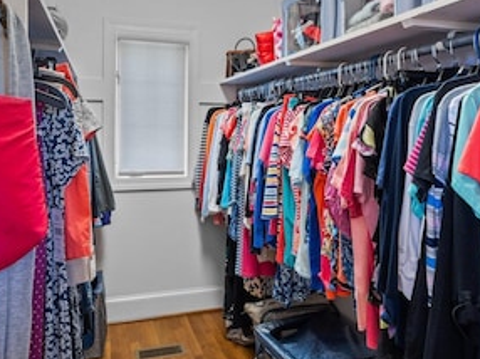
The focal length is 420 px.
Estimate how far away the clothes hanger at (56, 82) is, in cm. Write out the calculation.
Edge pixels: (36, 71), (80, 95)
True size ≈ 17.0 cm
Apparent size = sqrt((80 - 36)^2 + (95 - 71)^2) = 50 px
Distance from the camera = focal length * true size / apparent size = 420 * 17.0 / 50 = 142.8 cm
